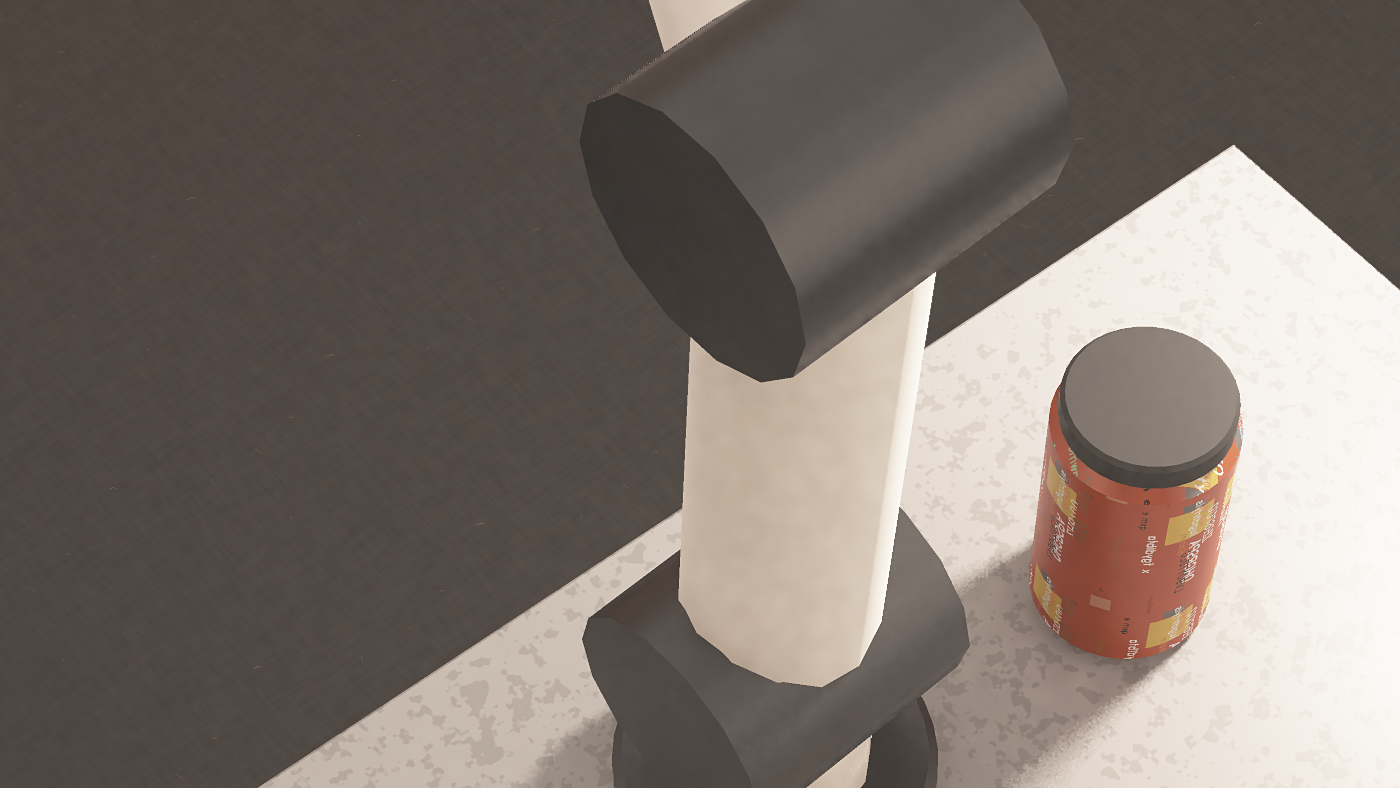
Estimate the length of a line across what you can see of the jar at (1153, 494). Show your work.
Actual size ~ 7.7 cm
Opposite edges: (1041, 479), (1228, 505)
Size in the image = sqrt((1228 - 1041)**2 + (505 - 479)**2) = 189 px
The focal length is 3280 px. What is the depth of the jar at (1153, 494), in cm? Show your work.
Distance from the camera = focal length * actual size / size in the image = 3280 * 7.7 / 189 = 133.6 cm
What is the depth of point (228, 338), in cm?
259.6
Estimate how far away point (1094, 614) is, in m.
1.41
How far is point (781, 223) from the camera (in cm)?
96.2
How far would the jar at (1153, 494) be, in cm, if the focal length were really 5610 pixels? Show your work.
Distance from the camera = focal length * actual size / size in the image = 5610 * 7.7 / 189 = 228.6 cm
